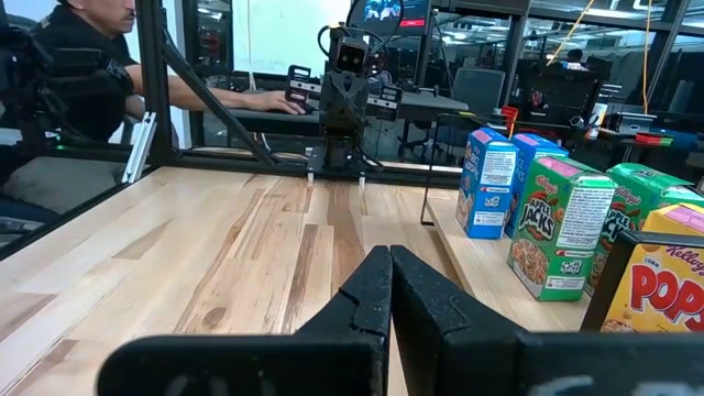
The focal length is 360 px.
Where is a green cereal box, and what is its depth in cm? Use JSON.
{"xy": [568, 194], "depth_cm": 30.2}
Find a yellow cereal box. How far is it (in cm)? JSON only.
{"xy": [658, 297], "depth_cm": 23.4}
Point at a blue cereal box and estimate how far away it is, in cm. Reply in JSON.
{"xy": [492, 153], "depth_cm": 41.4}
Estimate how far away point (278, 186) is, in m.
0.696
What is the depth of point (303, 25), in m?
2.952
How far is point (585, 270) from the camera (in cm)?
32.1
